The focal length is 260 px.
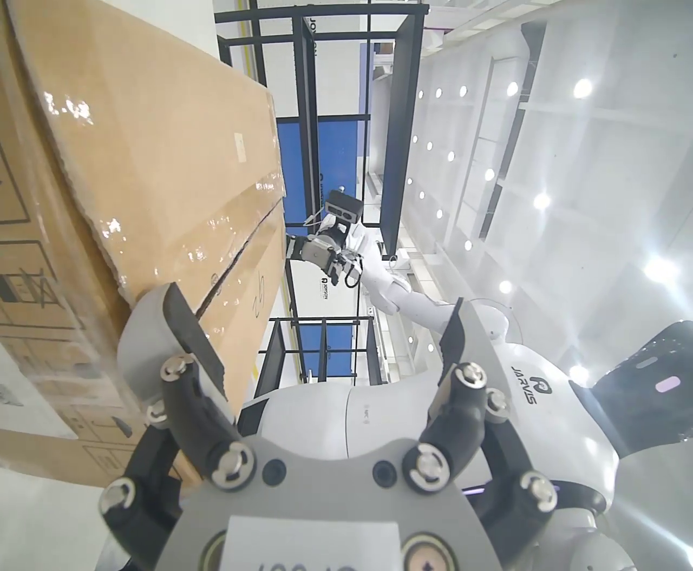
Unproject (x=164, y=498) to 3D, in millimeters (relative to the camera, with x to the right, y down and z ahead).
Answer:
(-49, 61, 71)

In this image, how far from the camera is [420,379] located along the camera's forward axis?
545 mm

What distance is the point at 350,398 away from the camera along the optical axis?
1.789 feet

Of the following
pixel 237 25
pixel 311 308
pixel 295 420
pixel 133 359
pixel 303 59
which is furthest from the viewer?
pixel 311 308

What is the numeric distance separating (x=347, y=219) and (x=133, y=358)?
0.418 metres

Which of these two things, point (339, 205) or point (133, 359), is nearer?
point (133, 359)

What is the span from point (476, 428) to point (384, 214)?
1.185 metres

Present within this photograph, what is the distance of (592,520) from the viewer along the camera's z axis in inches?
12.65

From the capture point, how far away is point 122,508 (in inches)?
2.31

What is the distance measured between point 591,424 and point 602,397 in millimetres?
86

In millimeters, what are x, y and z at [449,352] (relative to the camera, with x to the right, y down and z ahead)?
(48, 25, 105)

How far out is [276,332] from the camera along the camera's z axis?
1.806 m

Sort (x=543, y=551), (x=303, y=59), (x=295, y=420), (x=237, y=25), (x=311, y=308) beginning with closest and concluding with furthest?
(x=543, y=551) < (x=295, y=420) < (x=303, y=59) < (x=237, y=25) < (x=311, y=308)

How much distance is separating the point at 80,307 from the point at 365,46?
3176mm

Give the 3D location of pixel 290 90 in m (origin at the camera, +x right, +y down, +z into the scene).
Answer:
(-0.396, -1.950, 2.447)

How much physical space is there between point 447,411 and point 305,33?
3.370 ft

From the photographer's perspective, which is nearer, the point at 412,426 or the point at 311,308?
the point at 412,426

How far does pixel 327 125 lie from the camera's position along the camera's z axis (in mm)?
2666

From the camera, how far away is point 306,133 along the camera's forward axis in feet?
2.806

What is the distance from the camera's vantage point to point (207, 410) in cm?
7.0

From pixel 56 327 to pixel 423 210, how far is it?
682.8cm

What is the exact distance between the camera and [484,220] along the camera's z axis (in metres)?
4.704

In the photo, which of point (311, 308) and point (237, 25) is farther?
point (311, 308)
